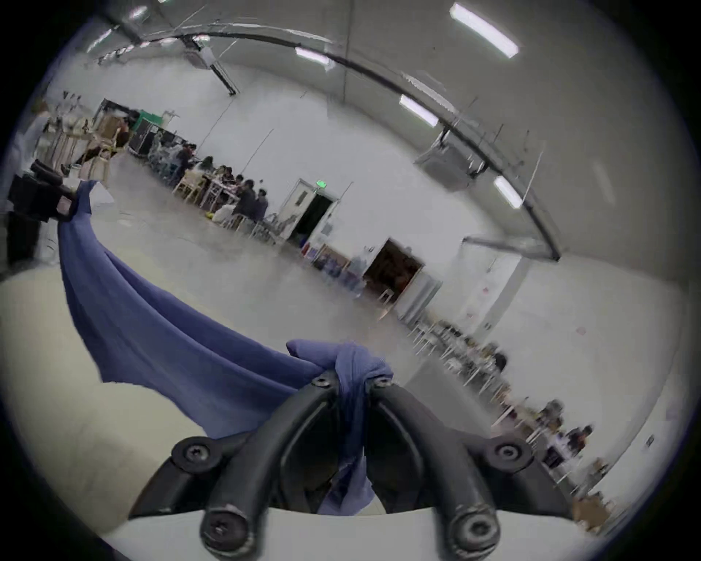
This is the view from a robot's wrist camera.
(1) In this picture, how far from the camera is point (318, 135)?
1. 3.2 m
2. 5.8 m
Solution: 2
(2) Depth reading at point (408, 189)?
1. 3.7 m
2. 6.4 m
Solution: 2
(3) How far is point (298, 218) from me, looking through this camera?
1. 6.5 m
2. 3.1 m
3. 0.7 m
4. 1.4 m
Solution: 1
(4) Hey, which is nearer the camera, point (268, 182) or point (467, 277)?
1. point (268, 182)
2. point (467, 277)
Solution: 1
